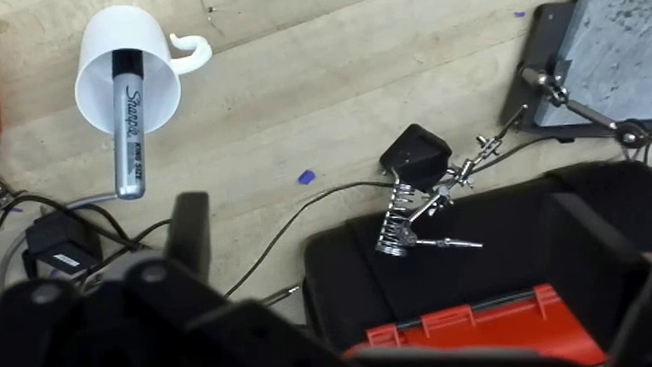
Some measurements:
Camera distance of point [332, 266]?
(A) 15.5 centimetres
(B) 61.7 centimetres
(C) 30.9 centimetres
Answer: B
What distance is point [504, 214] from the camera at?
(A) 127.8 centimetres
(B) 66.0 centimetres
(C) 34.1 centimetres
Answer: B
In this image, is point [26, 304] over 4.2 centimetres away from the camera?
(A) No
(B) Yes
Answer: B
